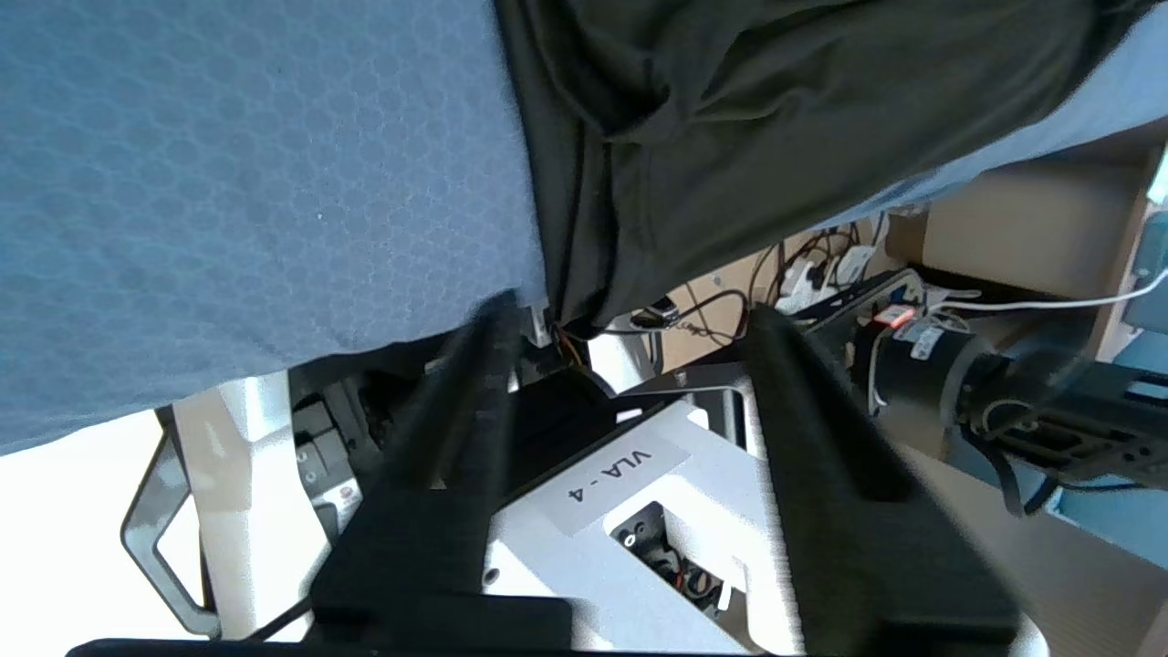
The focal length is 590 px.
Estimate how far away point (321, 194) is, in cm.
16.4
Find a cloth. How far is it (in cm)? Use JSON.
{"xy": [269, 211], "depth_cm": 15.8}
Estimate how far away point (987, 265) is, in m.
1.231
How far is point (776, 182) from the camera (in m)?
0.270
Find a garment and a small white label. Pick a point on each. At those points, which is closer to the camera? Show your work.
Garment: at (727, 115), depth ≈ 21.4 cm
Small white label: at (626, 464), depth ≈ 38.3 cm
Depths: 21.4 < 38.3
Answer: garment
